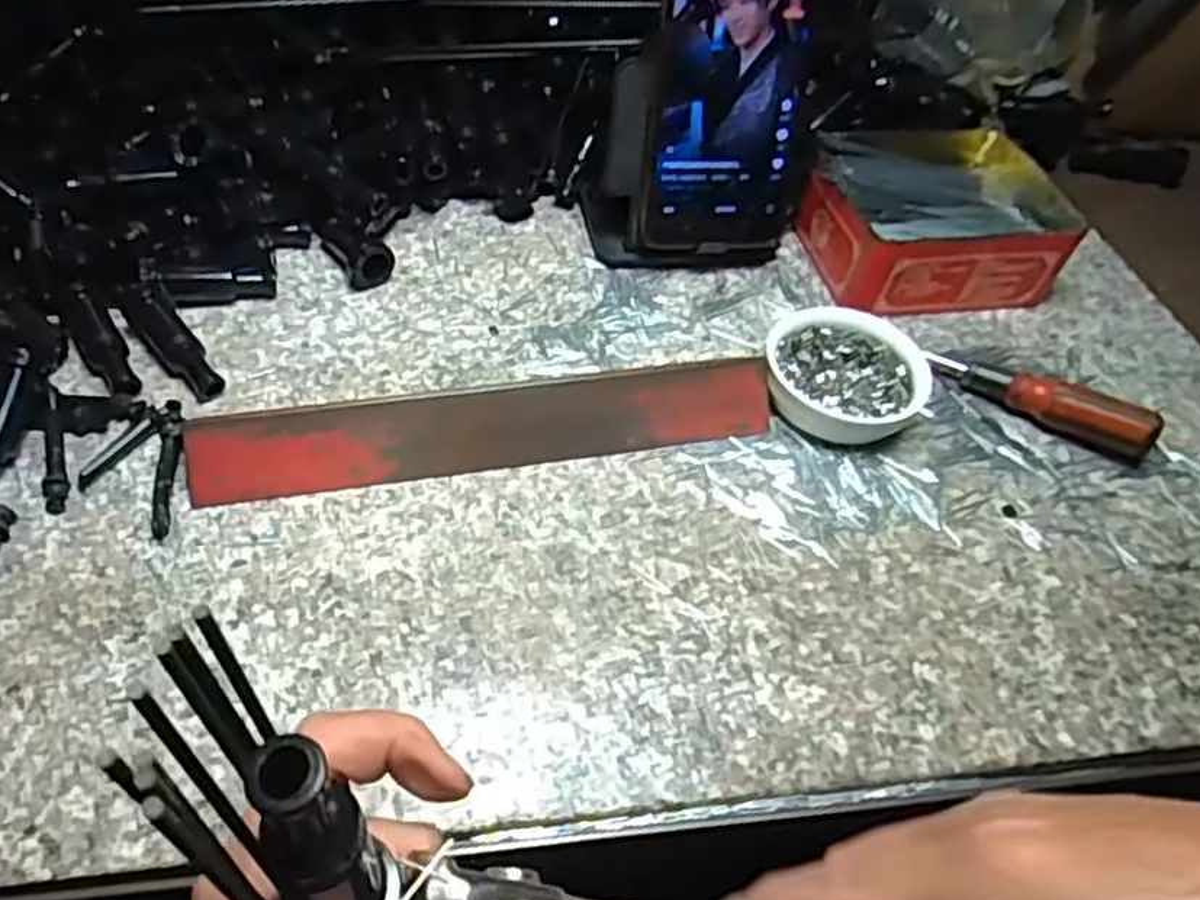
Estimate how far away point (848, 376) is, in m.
0.411
